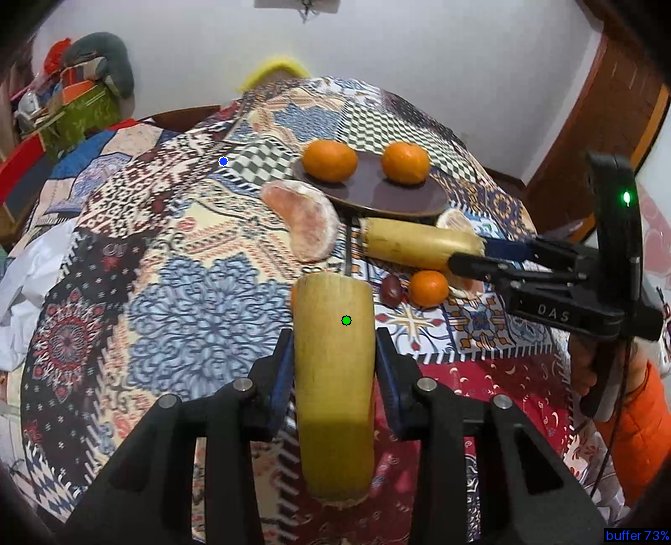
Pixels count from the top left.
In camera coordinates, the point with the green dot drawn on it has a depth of 3.8 inches.
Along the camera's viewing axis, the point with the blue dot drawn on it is 10.6 inches out.
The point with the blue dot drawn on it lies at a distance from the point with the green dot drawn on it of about 10.5 inches.
